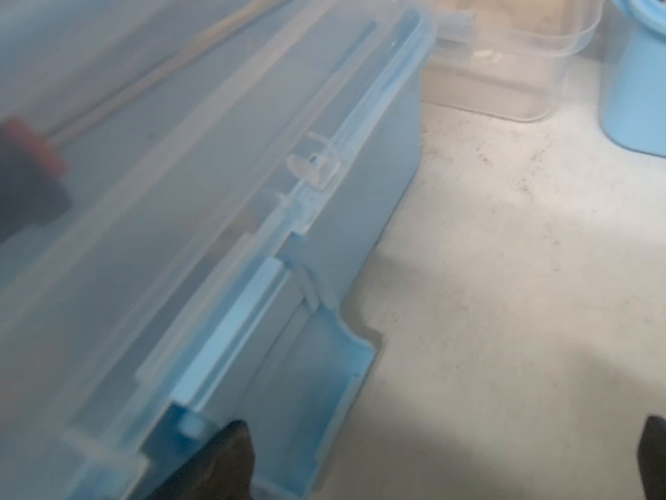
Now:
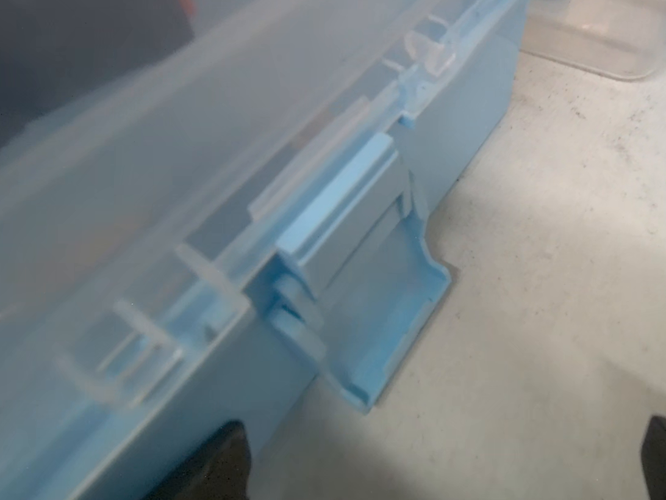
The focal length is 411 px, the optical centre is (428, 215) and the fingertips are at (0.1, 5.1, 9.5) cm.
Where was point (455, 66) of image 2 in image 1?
[343, 170]
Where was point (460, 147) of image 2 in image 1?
[368, 224]
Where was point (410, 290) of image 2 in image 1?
[335, 371]
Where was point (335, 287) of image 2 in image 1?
[245, 404]
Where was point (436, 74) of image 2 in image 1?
[321, 186]
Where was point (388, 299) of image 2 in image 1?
[313, 381]
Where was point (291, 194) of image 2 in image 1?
[180, 347]
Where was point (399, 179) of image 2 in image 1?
[299, 287]
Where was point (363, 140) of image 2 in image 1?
[251, 271]
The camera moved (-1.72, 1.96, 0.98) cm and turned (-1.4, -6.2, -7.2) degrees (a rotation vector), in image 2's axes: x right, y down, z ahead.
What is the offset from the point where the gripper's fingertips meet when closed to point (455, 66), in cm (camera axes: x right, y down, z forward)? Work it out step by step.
Same point in image 1: (343, 170)
Lens distortion: small, but non-square pixels can throw off triangulation
Depth ≈ 10.4 cm
Right of the camera ≈ 0.7 cm
Down from the camera ≈ -3.5 cm
From the fingertips = (right, down, depth) - fingertips = (0.7, -3.5, 10.4) - (0.1, 5.1, 9.5) = (0.6, -8.6, 0.9) cm
Between the fingers? no
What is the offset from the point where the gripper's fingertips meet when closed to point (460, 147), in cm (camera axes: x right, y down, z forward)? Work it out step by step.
Same point in image 1: (368, 224)
Lens distortion: small, but non-square pixels can throw off triangulation
Depth ≈ 16.6 cm
Right of the camera = (x - centre x) · depth / focal length = (460 - 428) · 16.6 / 411 = 1.3 cm
Down from the camera = (y - centre y) · depth / focal length = (147 - 215) · 16.6 / 411 = -2.7 cm
From the fingertips = (right, down, depth) - fingertips = (1.3, -2.7, 16.6) - (0.1, 5.1, 9.5) = (1.2, -7.8, 7.1) cm
Between the fingers? no
